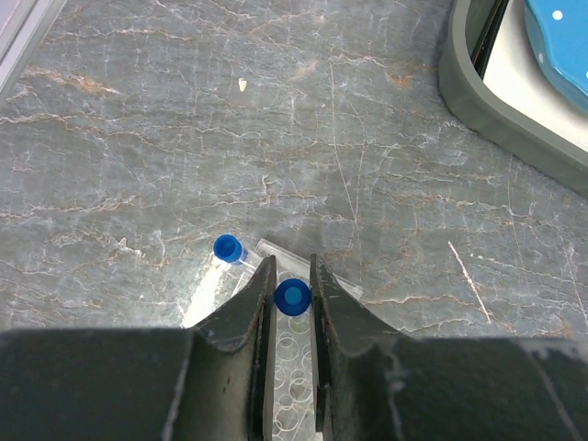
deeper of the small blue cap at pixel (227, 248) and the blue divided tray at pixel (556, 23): the blue divided tray
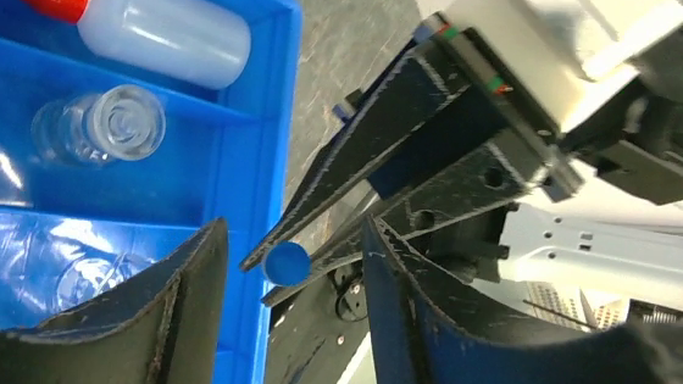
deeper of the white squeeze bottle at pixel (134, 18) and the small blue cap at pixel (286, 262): the white squeeze bottle
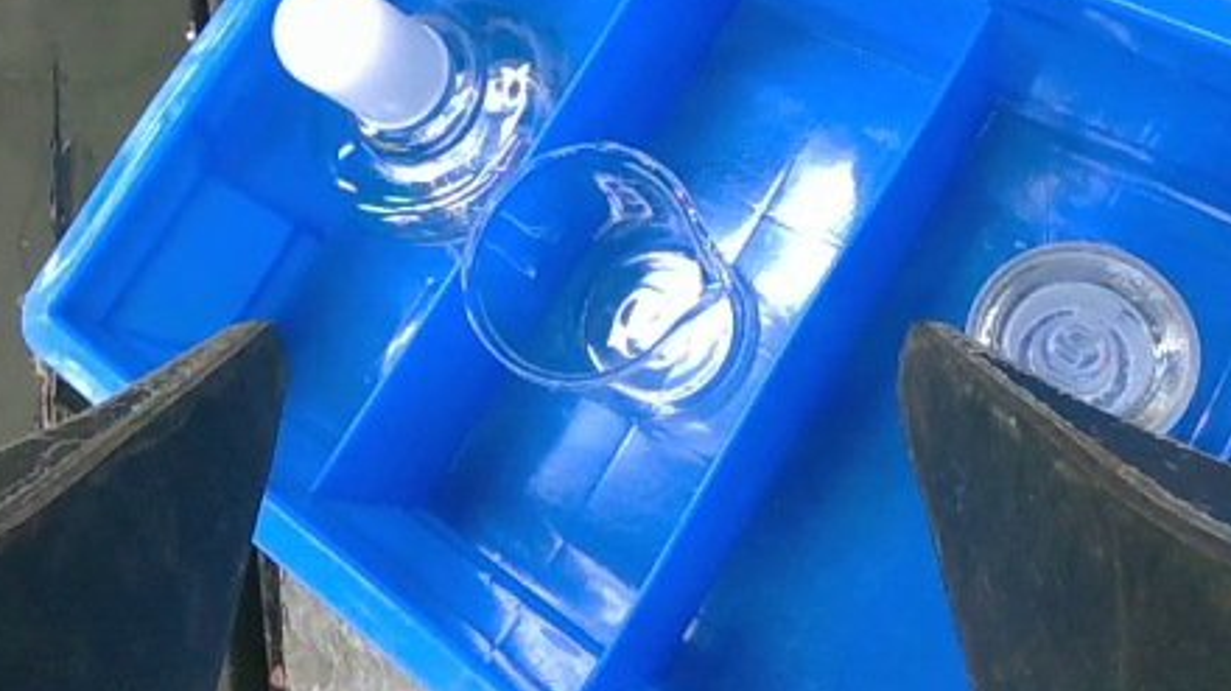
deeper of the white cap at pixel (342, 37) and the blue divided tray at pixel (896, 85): the blue divided tray
